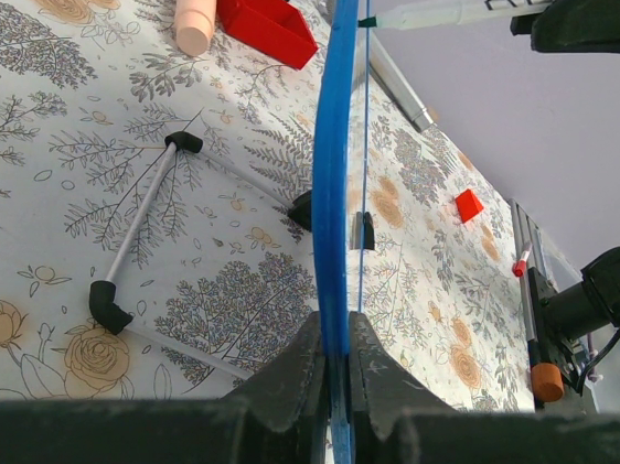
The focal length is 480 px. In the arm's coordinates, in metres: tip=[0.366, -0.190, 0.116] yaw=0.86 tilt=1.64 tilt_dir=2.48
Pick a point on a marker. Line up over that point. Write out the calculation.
Marker: at (394, 19)
Where the gripper would land: (177, 439)
Gap right in the image: about -0.027 m (measured parallel to the ground, though from here the point appears right of the landing spot)
Gap up in the image: about 0.080 m
Image right, in the arm's axes = (cos(yaw), sin(yaw)) = (cos(0.86), sin(0.86)) = (0.652, 0.758)
Image up, in the arm's axes = (-sin(yaw), cos(yaw)) = (-0.758, 0.652)
Move = gap right * image right + gap up * image up = -0.027 * (0.652, 0.758) + 0.080 * (-0.758, 0.652) = (-0.078, 0.032) m
Target = tip + move = (0.366, -0.190) + (-0.078, 0.032) = (0.288, -0.158) m
Length of the move = sqrt((-0.078)^2 + 0.032^2) = 0.084 m
Lined up already (within 0.02 m)? 0.084 >= 0.02, so no
